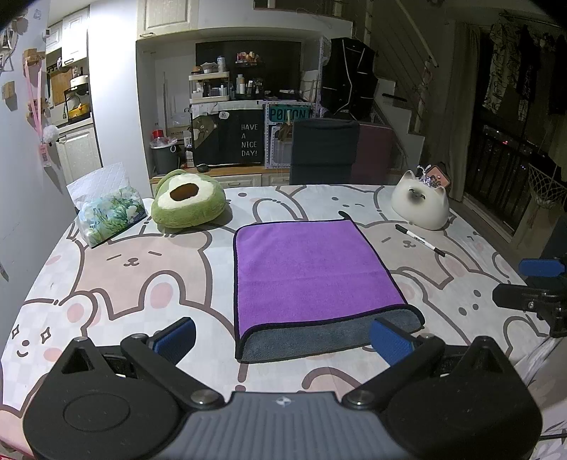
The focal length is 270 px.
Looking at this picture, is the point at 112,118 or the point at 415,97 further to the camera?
the point at 415,97

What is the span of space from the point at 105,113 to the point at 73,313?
2.058m

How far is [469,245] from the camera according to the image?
60.1 centimetres

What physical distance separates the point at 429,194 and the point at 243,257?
50.1cm

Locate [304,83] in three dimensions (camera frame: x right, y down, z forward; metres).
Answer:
(0.202, -1.618, 2.055)

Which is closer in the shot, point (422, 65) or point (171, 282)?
point (171, 282)

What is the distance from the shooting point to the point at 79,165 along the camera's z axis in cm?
178.4

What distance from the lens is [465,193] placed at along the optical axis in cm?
262.4

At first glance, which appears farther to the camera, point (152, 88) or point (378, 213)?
point (152, 88)

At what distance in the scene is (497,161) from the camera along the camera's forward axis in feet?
6.695

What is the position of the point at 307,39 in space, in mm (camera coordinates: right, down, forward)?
(229, -2000, 1794)

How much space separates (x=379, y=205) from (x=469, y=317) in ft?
1.404

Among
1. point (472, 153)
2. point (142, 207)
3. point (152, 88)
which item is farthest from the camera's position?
point (472, 153)

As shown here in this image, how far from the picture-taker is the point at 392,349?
4.46 inches

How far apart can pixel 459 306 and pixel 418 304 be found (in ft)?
0.326

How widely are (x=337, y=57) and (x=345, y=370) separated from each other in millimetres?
2195

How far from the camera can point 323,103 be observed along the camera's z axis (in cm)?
187.6

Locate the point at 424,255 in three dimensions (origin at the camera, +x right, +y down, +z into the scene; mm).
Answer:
(332, -8, 557)

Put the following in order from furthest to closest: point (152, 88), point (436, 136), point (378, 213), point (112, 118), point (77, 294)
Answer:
point (436, 136)
point (152, 88)
point (112, 118)
point (378, 213)
point (77, 294)

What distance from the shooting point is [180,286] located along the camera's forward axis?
0.452 metres

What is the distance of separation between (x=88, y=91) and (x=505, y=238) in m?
4.159

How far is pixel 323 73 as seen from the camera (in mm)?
1713

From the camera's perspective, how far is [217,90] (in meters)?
1.827
